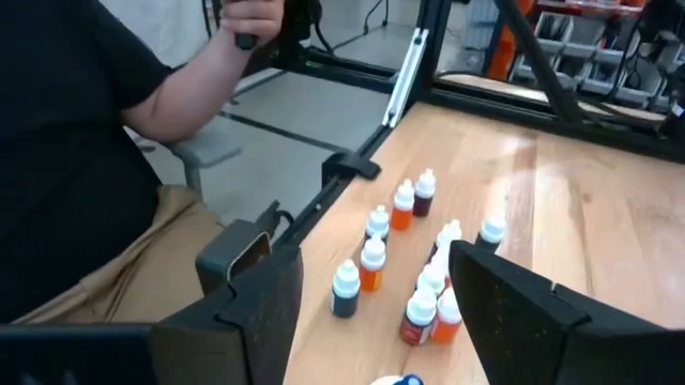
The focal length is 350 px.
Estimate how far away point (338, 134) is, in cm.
211.7
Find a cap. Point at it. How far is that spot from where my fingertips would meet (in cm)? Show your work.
Where the fingertips would meet: at (377, 253), depth ~ 10.9 cm
Cap: at (447, 308), depth ~ 21.4 cm
Ahead = object depth - fingertip depth = 21.4 - 10.9 = 10.5 cm
Right of the fingertips ~ 5.4 cm
Down from the fingertips ~ 5.2 cm
Total distance = sqrt(ahead**2 + right**2 + down**2) = sqrt(10.5**2 + 5.4**2 + 5.2**2) = 12.9 cm
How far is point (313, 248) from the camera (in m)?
0.293
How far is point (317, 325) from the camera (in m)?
0.238
